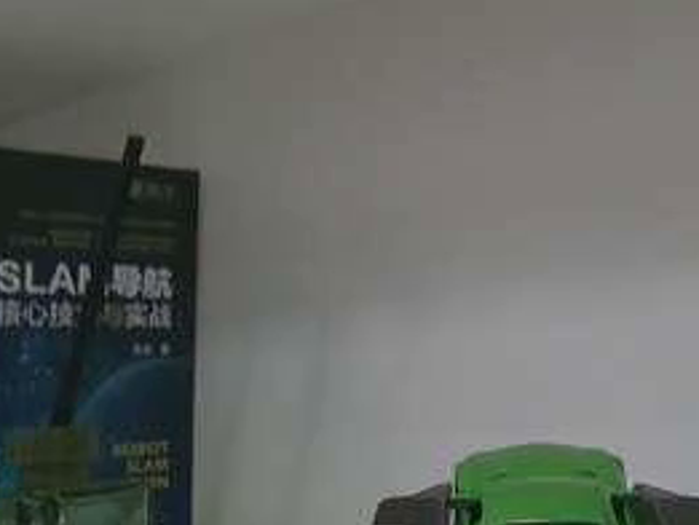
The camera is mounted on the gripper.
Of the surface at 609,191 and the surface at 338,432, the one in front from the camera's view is the surface at 609,191.
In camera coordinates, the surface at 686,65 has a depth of 16 inches.
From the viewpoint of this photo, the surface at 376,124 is 21 inches away.
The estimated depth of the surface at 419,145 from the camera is 20 inches.
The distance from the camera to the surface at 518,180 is 19 inches.
